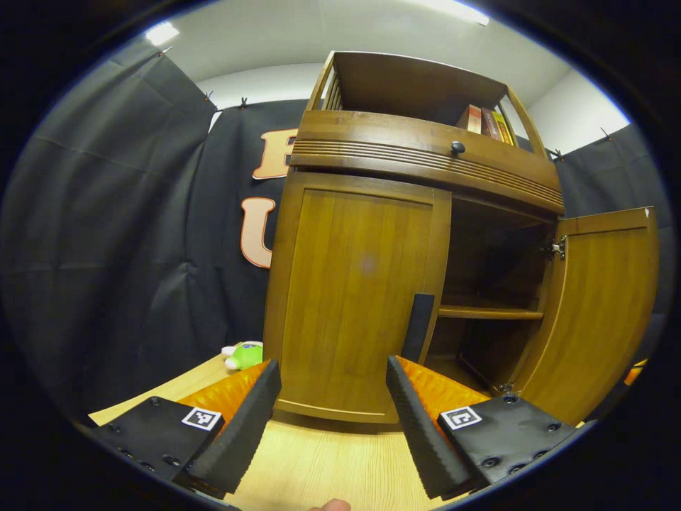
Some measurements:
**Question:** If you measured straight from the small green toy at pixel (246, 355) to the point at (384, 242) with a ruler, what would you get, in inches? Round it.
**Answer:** approximately 21 in

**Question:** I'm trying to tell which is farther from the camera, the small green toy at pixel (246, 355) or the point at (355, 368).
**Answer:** the small green toy at pixel (246, 355)

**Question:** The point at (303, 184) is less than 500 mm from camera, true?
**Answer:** yes

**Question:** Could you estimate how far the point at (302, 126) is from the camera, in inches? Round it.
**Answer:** approximately 15 in

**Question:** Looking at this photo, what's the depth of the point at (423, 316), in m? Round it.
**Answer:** approximately 0.32 m

